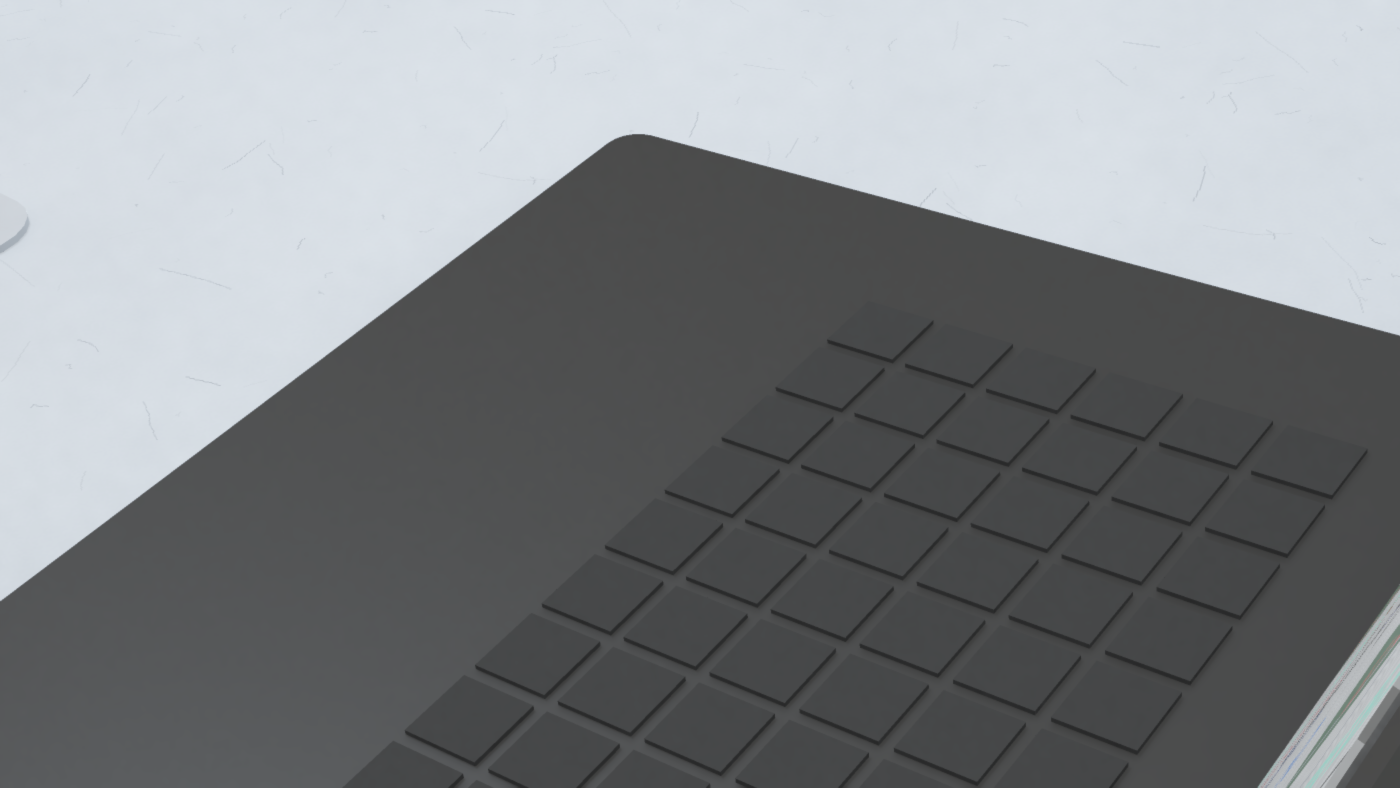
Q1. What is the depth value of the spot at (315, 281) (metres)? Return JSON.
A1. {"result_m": 0.563}

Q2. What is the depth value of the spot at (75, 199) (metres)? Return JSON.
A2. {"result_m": 0.608}

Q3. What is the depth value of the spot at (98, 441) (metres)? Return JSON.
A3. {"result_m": 0.519}

